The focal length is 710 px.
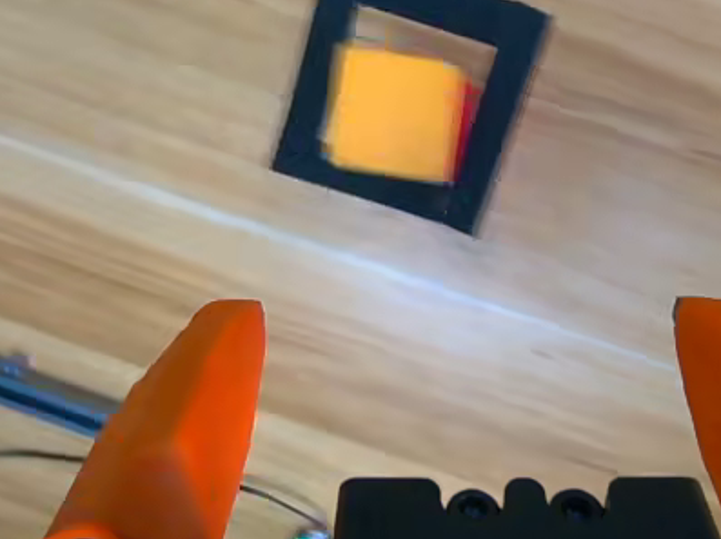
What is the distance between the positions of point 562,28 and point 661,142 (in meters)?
0.07

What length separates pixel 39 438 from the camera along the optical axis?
39.8 cm

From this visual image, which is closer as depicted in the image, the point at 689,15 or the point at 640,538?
the point at 640,538

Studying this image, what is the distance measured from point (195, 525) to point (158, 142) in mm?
271

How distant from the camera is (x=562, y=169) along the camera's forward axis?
0.31 meters

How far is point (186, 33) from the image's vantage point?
334mm

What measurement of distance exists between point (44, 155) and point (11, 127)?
0.065 feet

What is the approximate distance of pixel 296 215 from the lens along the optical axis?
34.2cm

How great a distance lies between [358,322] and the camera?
34.7 cm

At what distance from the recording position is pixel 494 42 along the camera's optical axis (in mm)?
307

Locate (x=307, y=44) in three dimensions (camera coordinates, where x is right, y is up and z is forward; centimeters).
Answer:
(-2.3, 10.0, 32.4)

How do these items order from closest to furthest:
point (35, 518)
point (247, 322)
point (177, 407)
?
1. point (177, 407)
2. point (247, 322)
3. point (35, 518)

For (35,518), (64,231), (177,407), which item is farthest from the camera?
(35,518)

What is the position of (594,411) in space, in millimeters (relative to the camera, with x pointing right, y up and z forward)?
(113, -69, 333)

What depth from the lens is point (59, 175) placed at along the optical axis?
14.25 inches

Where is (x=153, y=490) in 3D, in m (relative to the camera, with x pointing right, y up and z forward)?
(-0.027, -0.030, 0.098)

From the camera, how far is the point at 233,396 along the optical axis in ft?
0.41

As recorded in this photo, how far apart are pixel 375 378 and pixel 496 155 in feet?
0.40

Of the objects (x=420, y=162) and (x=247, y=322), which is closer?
(x=247, y=322)

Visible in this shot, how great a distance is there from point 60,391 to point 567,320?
261mm

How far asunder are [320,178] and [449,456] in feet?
0.49

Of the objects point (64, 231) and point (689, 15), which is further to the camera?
point (64, 231)

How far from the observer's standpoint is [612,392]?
32.9 cm
